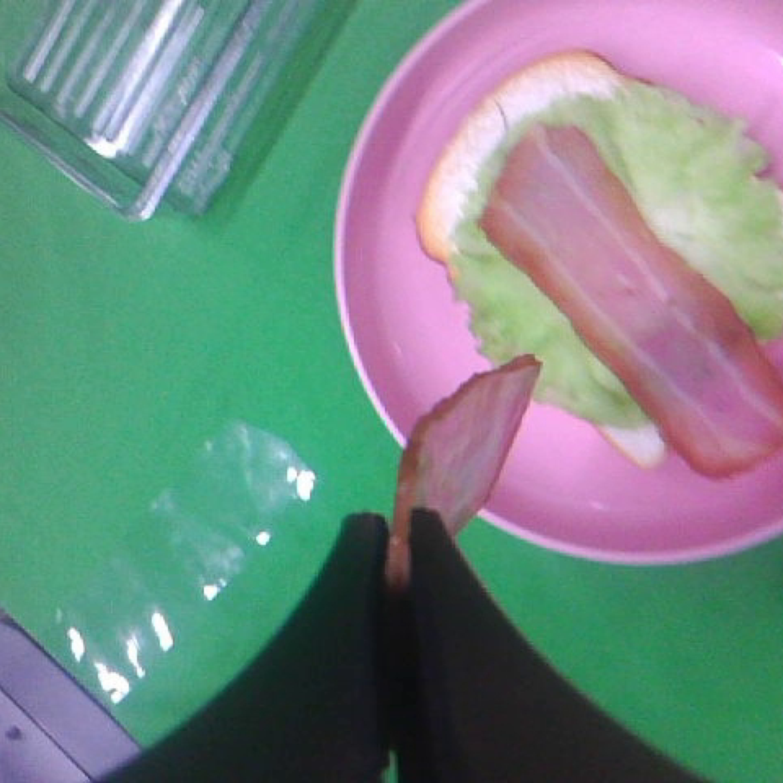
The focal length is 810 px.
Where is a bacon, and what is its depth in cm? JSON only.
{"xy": [561, 216], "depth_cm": 29.6}
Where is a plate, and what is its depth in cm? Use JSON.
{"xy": [778, 64], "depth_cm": 29.3}
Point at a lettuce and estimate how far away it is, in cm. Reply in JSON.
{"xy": [689, 163], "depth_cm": 28.5}
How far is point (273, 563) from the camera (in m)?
0.351
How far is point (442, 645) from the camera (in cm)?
8.3
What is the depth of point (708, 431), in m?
0.277
